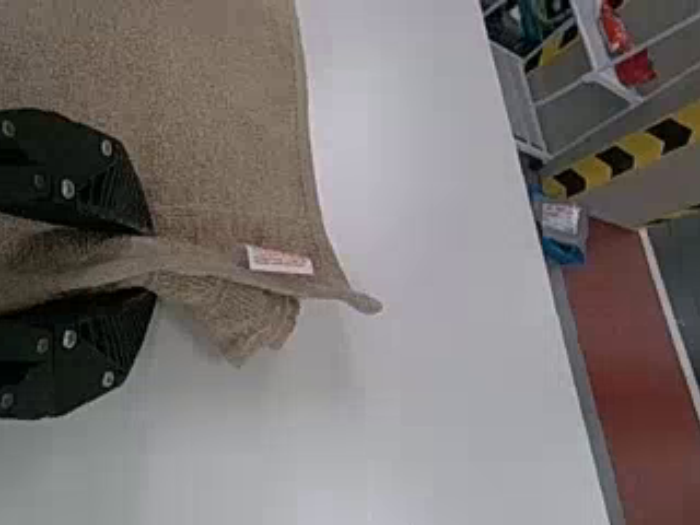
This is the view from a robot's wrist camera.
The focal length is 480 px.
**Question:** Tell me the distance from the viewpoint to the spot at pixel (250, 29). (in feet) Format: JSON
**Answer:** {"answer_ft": 0.9}

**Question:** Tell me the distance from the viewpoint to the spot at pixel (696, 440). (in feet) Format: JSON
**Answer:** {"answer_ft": 7.9}

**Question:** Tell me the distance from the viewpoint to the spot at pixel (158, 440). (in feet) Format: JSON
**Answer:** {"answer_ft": 0.6}

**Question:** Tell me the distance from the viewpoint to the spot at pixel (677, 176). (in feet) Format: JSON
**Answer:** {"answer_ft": 6.8}

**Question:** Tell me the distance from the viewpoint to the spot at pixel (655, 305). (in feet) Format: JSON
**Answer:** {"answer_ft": 8.6}

